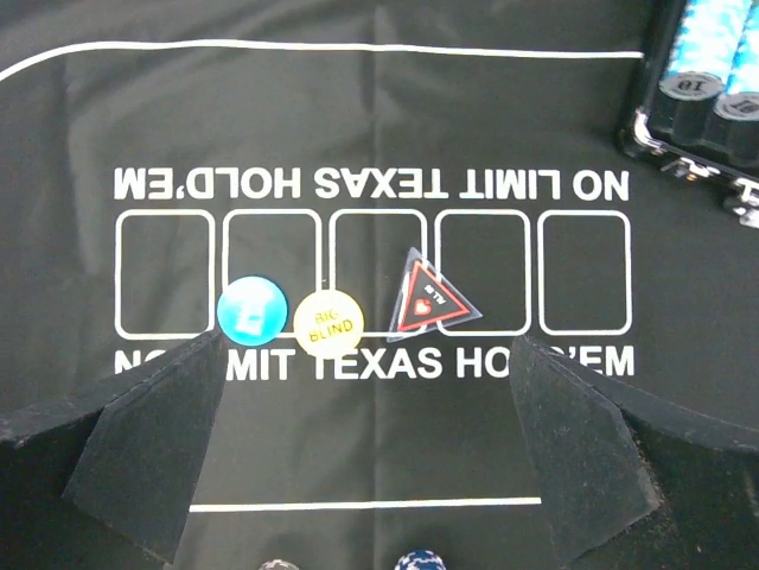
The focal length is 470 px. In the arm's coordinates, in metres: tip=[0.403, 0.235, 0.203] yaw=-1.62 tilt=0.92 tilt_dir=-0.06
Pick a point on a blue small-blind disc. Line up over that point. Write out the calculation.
Blue small-blind disc: at (252, 309)
Going straight down, the gripper lands at: (364, 321)
Offset right in the image ≈ -0.081 m
Offset up in the image ≈ 0.008 m
Image right, in the arm's axes = (cos(yaw), sin(yaw)) = (cos(-1.62), sin(-1.62)) = (-0.049, -0.999)
Image up, in the arm's axes = (-sin(yaw), cos(yaw)) = (0.999, -0.049)
Move = offset right * image right + offset up * image up = -0.081 * (-0.049, -0.999) + 0.008 * (0.999, -0.049) = (0.012, 0.081) m
Target = tip + move = (0.403, 0.235) + (0.012, 0.081) = (0.415, 0.316) m
Distance to move = sqrt(0.012^2 + 0.081^2) = 0.082 m
Already lined up (within 0.02 m)? 0.082 >= 0.02, so no
